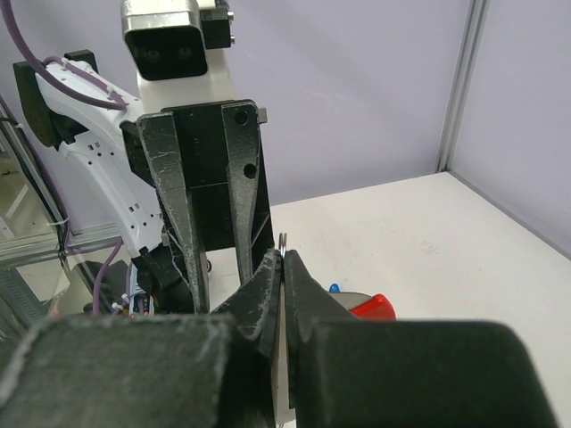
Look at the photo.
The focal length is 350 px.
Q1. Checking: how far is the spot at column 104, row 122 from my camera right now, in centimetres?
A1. 38.9cm

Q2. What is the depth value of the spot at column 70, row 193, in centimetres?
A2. 77.4cm

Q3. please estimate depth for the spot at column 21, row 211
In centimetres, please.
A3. 204.1cm

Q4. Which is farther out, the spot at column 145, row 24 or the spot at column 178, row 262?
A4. the spot at column 178, row 262

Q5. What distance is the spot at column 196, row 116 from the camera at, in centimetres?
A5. 20.8cm

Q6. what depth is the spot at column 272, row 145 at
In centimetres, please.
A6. 84.7cm

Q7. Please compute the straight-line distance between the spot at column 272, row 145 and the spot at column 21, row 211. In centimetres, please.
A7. 195.4cm

